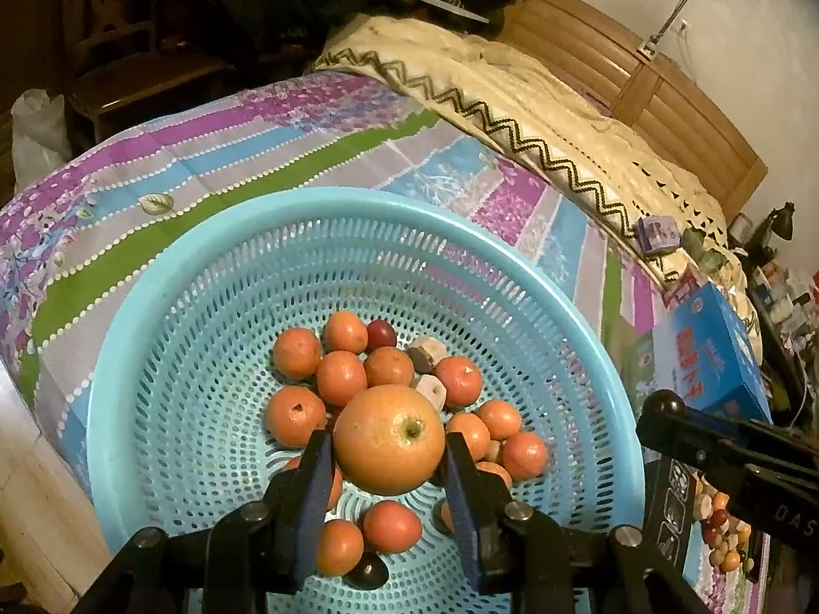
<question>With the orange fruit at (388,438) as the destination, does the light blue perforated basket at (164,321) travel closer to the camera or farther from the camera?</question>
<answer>closer</answer>
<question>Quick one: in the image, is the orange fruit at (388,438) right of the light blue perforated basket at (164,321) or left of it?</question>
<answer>right</answer>
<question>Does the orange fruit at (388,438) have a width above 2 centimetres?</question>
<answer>yes</answer>
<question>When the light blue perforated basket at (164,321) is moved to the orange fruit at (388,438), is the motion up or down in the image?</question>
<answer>down</answer>
